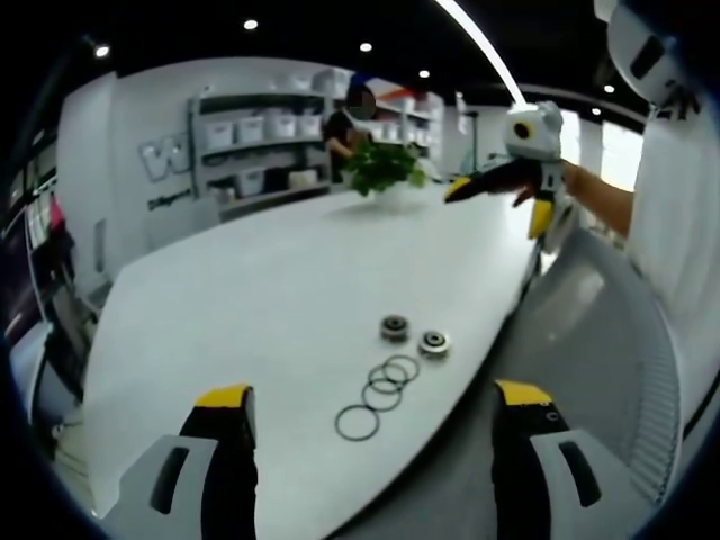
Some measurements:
From the lens, the spot at pixel column 234, row 171 is about 219 centimeters away.
From the viewpoint of this photo, the plant seen at column 383, row 167 is 86 centimeters away.
From the look of it, the spot at pixel column 307, row 171 is 252 centimeters from the camera.
In camera coordinates, the spot at pixel column 524, row 125 has a depth of 20 centimeters.
The camera sees the spot at pixel column 478, row 253 at a depth of 57 centimeters.
The distance from the spot at pixel column 308, row 469 to the plant seen at column 383, row 167 is 92 centimeters.
Depth comparison of the spot at pixel column 308, row 469 and the spot at pixel column 489, row 87: the farther is the spot at pixel column 489, row 87.
The depth of the spot at pixel column 446, row 156 is 464 centimeters.
